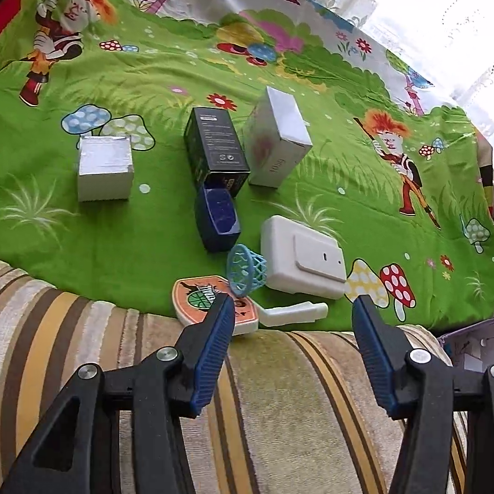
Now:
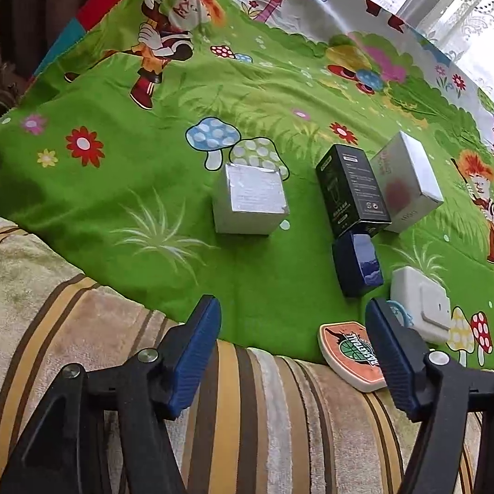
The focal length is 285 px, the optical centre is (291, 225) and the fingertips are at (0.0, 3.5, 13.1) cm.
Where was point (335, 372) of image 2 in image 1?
[179, 323]
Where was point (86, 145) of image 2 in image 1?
out of view
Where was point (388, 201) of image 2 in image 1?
[254, 155]
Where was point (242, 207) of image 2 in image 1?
[89, 171]
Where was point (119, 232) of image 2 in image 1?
[1, 210]
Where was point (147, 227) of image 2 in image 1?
[23, 204]
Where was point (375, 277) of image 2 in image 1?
[231, 228]
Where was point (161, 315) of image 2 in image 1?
[22, 272]
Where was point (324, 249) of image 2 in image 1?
[186, 208]
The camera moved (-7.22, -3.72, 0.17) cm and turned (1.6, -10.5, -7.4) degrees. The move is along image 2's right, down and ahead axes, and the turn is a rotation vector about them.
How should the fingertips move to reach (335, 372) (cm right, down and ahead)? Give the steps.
Match in image 1: (179, 323)
Lens distortion: too large to triangulate
Estimated depth ≈ 16.1 cm
Right of the camera ≈ 2.8 cm
Down from the camera ≈ 9.3 cm
From the fingertips = (right, down, depth) - fingertips = (2.8, 9.3, 16.1) - (0.0, 3.5, 13.1) = (2.8, 5.8, 3.0) cm
Between the fingers? no
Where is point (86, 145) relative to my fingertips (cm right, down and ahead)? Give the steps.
Match in image 1: out of view, so can't triangulate
Estimated depth ≈ 16.4 cm
Right of the camera ≈ -15.1 cm
Down from the camera ≈ -5.9 cm
From the fingertips = (right, down, depth) - fingertips = (-15.1, -5.9, 16.4) - (0.0, 3.5, 13.1) = (-15.1, -9.4, 3.3) cm
Between the fingers? no
